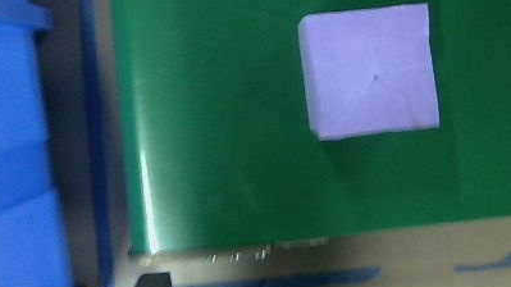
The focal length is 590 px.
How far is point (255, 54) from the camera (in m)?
0.335
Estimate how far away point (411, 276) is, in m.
0.411
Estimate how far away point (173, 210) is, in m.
0.332
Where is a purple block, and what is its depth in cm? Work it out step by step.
Location: (366, 58)
Edges: (304, 78), (432, 65)
Span in pixels = √((432 - 304)² + (78 - 65)²) = 129 px
Physical span ≈ 6.9 cm
Depth = focal length × physical span / span in pixels = 590 × 6.9 / 129 = 31.6 cm
